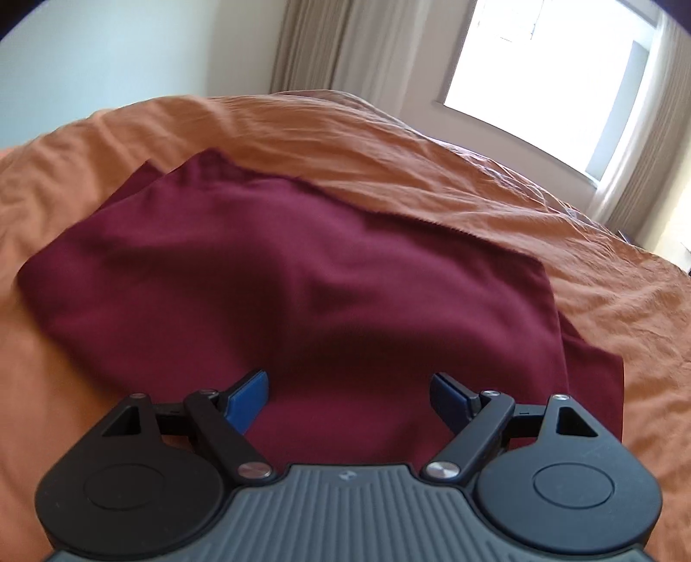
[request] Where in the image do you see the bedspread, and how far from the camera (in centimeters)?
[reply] (561, 225), 42.2 cm
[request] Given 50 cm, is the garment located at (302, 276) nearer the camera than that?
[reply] Yes
